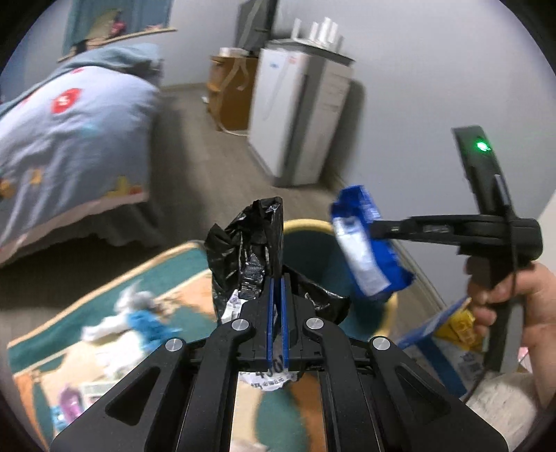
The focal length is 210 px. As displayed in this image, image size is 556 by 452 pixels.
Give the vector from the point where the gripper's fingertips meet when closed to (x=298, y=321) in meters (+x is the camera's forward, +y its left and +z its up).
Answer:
(-0.046, -0.009, -0.004)

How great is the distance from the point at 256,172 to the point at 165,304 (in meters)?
0.787

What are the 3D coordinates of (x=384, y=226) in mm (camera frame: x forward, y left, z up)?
(199, -108, 4)

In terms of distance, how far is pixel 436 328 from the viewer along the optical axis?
12.28 inches

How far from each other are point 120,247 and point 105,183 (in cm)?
37.3

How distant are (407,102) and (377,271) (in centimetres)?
64.1

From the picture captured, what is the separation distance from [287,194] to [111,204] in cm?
68.4

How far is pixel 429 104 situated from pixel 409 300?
0.655 metres

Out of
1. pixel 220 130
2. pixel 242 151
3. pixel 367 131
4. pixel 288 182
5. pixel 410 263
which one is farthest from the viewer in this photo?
pixel 220 130

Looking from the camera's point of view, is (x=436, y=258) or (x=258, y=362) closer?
(x=258, y=362)

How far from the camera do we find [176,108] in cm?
150.4

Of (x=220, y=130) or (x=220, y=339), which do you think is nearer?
(x=220, y=339)

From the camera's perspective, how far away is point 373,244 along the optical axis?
217 mm

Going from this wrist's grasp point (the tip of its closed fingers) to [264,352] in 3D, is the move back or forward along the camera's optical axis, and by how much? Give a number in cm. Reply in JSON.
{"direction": "back", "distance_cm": 6.3}

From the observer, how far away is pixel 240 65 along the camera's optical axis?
0.930 m

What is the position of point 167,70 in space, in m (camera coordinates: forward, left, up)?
(1.847, 1.386, 1.989)

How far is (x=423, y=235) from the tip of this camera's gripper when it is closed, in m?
0.113

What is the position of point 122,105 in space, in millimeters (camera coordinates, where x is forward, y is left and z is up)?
(253, 273, 218)

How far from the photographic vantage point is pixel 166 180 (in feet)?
2.648

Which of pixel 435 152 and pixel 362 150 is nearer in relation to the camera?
pixel 435 152

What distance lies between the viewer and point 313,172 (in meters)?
0.925

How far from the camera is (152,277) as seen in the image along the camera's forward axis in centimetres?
28.5

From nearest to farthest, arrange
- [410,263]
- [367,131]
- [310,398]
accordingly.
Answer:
[310,398], [410,263], [367,131]

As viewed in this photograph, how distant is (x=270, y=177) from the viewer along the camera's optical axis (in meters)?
0.907

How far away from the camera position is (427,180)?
544 mm

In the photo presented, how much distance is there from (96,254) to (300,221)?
649 mm

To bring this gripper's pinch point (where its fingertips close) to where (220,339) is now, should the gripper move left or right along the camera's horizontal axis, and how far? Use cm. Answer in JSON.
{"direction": "left", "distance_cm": 2.1}
